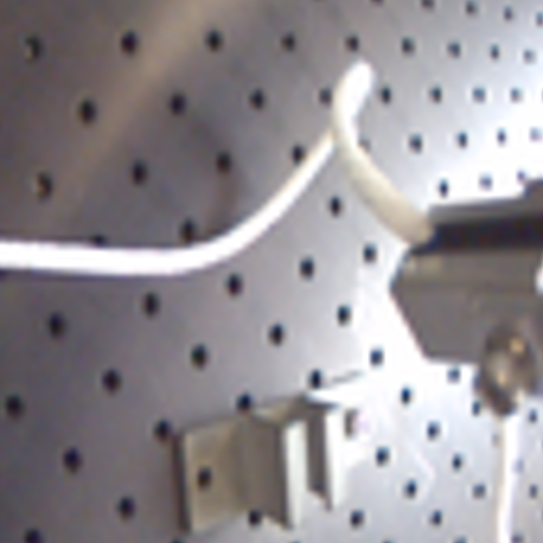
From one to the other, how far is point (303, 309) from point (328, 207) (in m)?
0.03

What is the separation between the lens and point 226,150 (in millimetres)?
250

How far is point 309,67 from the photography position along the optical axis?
0.27 metres

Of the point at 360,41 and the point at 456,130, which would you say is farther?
the point at 456,130

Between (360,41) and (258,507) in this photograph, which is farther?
(360,41)

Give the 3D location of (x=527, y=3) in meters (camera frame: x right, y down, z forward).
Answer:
(0.149, -0.118, 0.362)

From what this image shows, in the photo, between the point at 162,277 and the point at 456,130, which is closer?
the point at 162,277

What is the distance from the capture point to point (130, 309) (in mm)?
227

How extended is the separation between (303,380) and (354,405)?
0.03 metres

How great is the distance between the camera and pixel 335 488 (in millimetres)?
243

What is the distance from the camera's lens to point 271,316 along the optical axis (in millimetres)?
261

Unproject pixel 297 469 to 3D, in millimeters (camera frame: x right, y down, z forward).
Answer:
(9, 52, 233)

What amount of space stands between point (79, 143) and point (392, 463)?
176 mm

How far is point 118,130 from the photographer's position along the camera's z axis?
223mm

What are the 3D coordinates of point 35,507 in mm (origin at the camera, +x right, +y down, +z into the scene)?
(-78, 58, 208)

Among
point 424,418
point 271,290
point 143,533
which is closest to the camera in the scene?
point 143,533

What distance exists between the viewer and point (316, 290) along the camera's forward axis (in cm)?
27.3

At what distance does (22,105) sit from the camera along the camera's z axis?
204 mm

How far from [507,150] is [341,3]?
0.13 metres

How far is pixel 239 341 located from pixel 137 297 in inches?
1.72

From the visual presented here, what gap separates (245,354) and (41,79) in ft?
0.35

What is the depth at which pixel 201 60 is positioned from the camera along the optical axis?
0.24 metres

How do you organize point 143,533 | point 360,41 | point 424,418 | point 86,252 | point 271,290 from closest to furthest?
point 86,252 → point 143,533 → point 271,290 → point 360,41 → point 424,418
